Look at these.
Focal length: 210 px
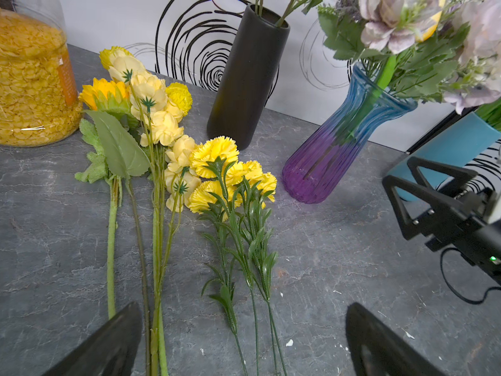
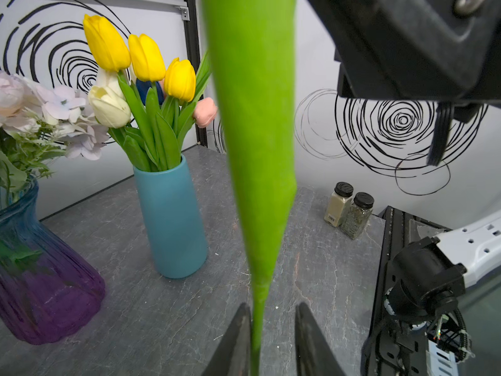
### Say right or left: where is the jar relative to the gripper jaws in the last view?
right

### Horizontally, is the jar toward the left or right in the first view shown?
left

